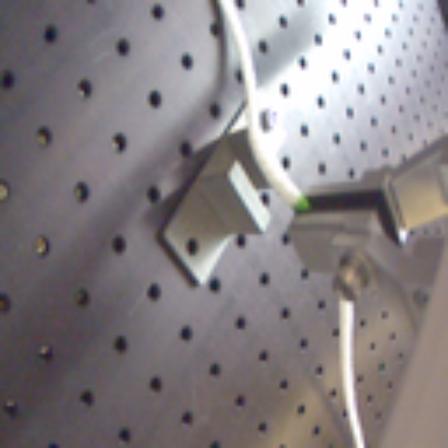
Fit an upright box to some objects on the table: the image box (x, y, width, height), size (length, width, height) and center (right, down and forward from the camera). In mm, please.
gray metal bracket: [161, 130, 109, 154]; [53, 31, 29]; [0, -5, 178] mm

